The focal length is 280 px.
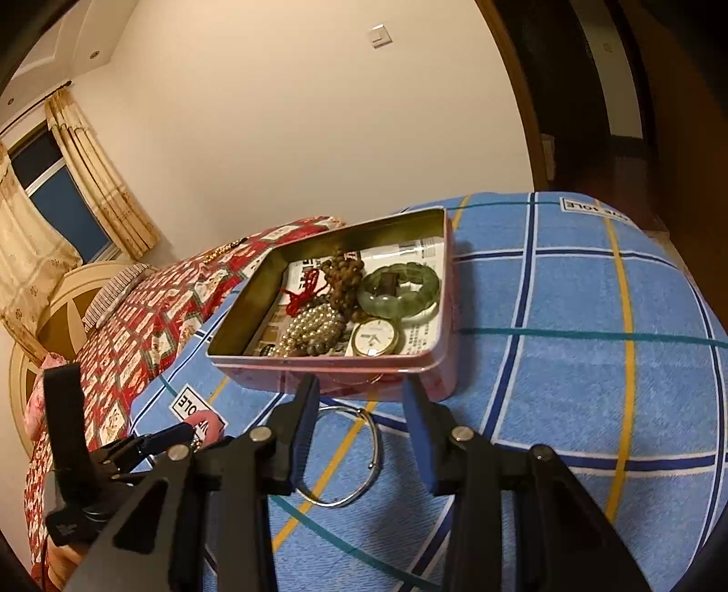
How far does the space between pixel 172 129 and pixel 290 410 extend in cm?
225.9

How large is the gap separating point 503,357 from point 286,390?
0.519 feet

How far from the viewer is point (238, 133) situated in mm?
1285

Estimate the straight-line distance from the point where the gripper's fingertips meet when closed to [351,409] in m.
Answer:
0.05

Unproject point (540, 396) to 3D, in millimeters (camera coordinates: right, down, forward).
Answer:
(100, 46, 121)

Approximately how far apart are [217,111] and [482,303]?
5.909ft

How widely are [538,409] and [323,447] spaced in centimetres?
13.1

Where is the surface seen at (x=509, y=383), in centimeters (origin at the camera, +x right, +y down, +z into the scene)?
(8.7, 4.1, 13.7)

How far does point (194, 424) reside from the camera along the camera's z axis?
222mm

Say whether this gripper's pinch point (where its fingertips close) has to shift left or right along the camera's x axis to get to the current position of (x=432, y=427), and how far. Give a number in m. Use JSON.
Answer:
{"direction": "right", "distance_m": 0.023}

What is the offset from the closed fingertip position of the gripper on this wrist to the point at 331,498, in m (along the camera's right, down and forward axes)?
(-0.015, 0.072, 0.005)

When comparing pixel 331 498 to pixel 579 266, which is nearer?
pixel 331 498

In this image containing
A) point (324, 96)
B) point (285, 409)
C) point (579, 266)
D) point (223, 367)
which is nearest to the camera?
point (285, 409)

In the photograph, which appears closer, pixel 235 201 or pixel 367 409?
pixel 367 409

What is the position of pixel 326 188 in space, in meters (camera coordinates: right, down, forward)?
(-0.158, -0.662, 1.408)

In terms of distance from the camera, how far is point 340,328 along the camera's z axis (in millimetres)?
227

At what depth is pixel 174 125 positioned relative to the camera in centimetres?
132.8

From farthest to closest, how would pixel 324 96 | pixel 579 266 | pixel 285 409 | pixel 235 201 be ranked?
pixel 235 201
pixel 324 96
pixel 579 266
pixel 285 409

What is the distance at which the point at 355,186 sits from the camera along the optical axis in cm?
133.8

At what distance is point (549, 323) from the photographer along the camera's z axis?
0.15 metres

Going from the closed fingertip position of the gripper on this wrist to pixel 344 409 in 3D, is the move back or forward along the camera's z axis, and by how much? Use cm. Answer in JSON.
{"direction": "forward", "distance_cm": 4.9}

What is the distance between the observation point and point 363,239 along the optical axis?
0.27 metres

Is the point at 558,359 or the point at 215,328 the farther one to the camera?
the point at 215,328

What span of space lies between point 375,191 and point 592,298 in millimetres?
1322

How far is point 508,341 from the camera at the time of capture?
0.16 metres

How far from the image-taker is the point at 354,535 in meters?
0.11

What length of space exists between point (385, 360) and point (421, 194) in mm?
1276
